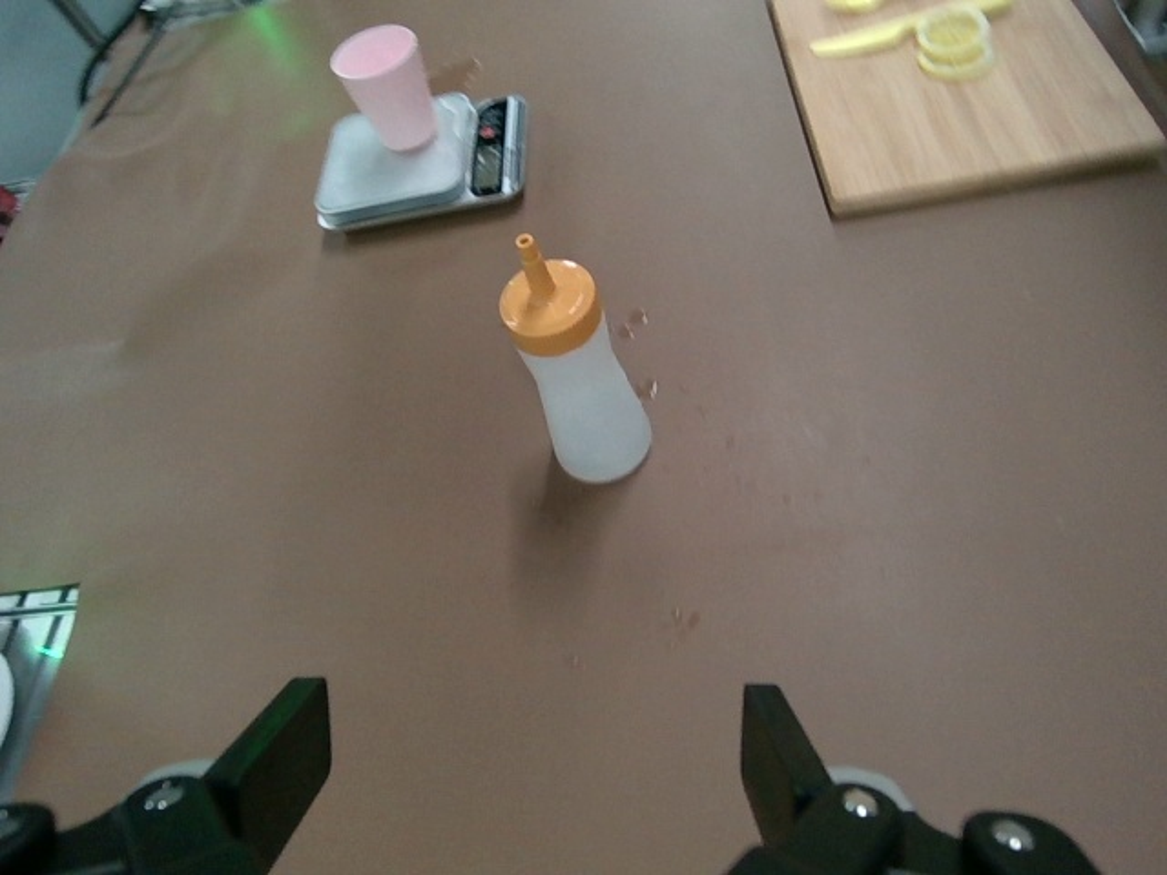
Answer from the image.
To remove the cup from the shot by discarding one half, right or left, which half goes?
left

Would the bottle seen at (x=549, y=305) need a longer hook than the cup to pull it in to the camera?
no

